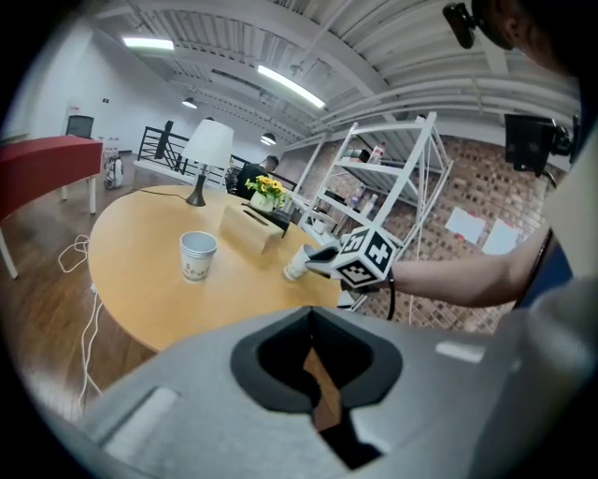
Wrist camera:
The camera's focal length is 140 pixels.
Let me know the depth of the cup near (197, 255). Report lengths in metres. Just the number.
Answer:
0.222
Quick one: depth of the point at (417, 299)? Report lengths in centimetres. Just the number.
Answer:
92.3
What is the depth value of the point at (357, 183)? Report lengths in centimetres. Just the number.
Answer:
185.7
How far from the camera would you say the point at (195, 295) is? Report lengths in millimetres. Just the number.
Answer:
230
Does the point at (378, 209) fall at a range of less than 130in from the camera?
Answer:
yes
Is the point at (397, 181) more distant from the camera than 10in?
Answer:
yes
